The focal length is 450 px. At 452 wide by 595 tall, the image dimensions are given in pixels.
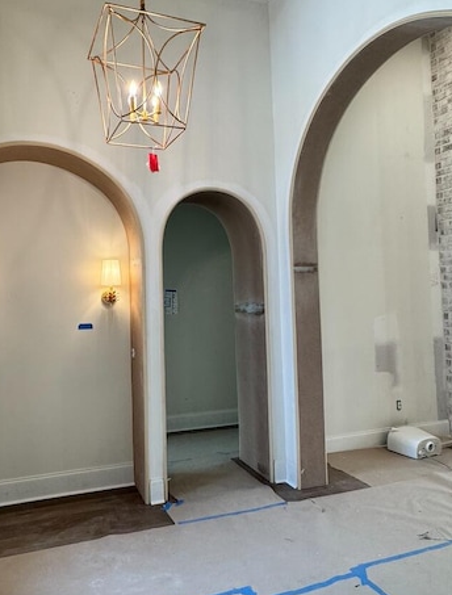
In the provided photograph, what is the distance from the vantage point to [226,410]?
19.5ft

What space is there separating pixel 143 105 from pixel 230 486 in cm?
315

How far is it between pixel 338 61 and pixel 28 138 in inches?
92.5

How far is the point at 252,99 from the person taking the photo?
401 centimetres

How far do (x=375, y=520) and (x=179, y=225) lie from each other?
381cm

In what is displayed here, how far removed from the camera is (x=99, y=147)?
340cm

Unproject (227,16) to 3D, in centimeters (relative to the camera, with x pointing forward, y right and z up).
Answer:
(394, 0, 252)

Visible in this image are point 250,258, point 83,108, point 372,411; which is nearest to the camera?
point 83,108

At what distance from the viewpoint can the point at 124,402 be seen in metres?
3.92

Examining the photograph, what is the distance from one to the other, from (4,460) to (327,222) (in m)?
3.71

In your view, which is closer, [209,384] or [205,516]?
[205,516]

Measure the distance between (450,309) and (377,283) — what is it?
0.89 metres

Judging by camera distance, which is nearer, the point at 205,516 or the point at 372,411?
the point at 205,516

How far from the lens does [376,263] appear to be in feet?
16.3

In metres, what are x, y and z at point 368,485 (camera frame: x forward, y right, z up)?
(3.96, 1.13, -1.53)

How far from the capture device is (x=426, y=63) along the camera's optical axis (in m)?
5.17

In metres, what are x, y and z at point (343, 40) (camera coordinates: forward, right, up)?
(3.28, 0.82, 1.86)

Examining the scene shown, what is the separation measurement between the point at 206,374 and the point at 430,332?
2616mm

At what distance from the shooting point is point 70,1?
3.35 metres

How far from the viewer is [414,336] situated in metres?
5.16

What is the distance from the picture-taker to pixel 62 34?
3321 mm

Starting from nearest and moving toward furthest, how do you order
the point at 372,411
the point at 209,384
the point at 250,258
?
the point at 250,258 < the point at 372,411 < the point at 209,384

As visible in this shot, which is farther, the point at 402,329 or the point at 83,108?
the point at 402,329
